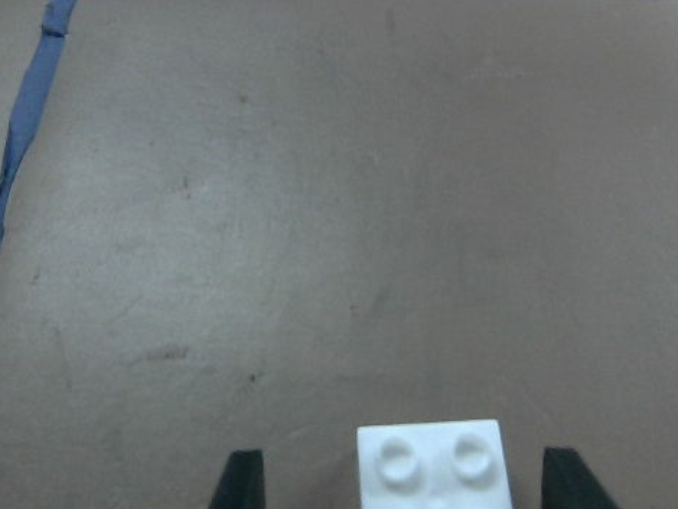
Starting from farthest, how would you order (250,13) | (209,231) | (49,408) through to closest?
(250,13) → (209,231) → (49,408)

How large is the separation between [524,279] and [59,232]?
0.14 metres

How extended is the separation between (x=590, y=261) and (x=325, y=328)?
0.08m

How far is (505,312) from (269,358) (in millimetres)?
66

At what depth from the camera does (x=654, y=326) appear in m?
0.18

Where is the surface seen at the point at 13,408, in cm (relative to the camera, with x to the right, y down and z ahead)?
(-8.2, 3.9, 17.2)

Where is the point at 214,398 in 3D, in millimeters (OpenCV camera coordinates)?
(-32, 37, 173)

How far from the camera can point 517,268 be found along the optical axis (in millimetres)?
191

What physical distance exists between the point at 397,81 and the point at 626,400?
4.85 inches

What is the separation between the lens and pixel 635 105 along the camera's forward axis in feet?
0.72

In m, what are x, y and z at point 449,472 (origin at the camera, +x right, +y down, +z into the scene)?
(0.024, 0.046, 0.144)

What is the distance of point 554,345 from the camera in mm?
179

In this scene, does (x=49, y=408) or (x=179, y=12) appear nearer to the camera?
(x=49, y=408)

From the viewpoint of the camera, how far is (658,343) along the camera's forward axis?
0.18 m

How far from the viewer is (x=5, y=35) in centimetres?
23.9

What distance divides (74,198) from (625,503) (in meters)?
0.17

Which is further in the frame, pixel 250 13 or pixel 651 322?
pixel 250 13

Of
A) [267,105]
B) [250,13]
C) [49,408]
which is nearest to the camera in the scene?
[49,408]

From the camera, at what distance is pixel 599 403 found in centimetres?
17.1

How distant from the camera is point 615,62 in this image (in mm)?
230

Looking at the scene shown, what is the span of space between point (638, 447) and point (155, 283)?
13.4cm

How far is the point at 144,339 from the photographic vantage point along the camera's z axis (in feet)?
0.59

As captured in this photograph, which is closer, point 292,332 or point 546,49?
point 292,332
